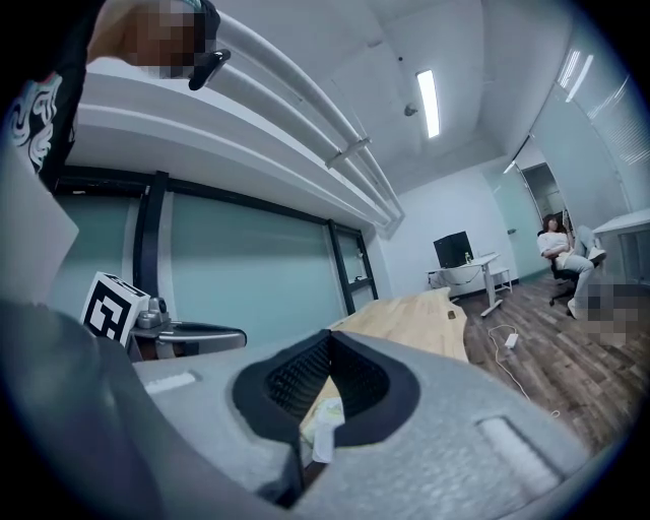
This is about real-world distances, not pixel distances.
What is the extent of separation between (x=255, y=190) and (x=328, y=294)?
4.097 feet

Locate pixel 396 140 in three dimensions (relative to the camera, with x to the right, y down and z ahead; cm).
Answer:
(145.7, -244.6, 266.3)

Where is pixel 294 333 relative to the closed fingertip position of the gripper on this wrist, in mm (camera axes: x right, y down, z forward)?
(-272, 589, 1060)

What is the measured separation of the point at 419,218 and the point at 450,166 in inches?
60.59

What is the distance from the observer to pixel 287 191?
1179 millimetres

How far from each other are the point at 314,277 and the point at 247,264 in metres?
0.716

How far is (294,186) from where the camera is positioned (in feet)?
3.738

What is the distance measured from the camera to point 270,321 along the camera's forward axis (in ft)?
3.411

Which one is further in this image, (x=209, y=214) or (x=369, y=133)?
(x=369, y=133)

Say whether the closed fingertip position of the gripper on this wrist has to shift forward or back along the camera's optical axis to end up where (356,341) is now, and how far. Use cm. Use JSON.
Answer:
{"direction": "back", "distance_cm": 2.0}

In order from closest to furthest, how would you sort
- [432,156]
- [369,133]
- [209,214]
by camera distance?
1. [209,214]
2. [369,133]
3. [432,156]

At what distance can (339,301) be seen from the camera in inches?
71.83

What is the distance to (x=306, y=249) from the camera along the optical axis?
159.4cm

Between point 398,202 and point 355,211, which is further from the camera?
point 398,202

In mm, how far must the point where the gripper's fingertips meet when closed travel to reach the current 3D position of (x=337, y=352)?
23

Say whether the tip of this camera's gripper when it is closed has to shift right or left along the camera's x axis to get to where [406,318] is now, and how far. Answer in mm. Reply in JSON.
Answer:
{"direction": "right", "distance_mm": 449}

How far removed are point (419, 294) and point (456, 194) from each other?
9.746 feet

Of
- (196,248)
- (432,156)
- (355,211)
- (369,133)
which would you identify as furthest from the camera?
(432,156)

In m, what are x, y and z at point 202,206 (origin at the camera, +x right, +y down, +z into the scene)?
(-0.842, -0.328, 0.838)

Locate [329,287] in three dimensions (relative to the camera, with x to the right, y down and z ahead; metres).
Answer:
(0.017, 0.372, 1.733)

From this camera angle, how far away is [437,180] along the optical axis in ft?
9.545

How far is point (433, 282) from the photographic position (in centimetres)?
272.5

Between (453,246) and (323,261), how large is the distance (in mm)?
2061

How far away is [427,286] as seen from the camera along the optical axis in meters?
2.913

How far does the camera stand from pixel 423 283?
297.1 centimetres

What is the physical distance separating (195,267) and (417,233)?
3.720 meters
